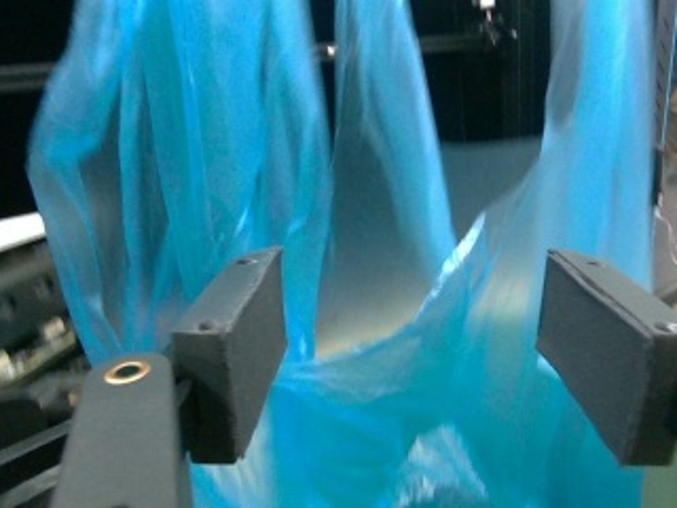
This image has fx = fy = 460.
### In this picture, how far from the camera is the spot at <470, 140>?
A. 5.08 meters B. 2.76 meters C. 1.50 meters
C

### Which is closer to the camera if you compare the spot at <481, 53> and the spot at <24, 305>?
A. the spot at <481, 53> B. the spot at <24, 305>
B

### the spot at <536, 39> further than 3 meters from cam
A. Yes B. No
B

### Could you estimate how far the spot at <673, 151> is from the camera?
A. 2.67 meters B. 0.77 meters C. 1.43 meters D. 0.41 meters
C

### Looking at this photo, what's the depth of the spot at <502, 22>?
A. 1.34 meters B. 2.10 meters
A

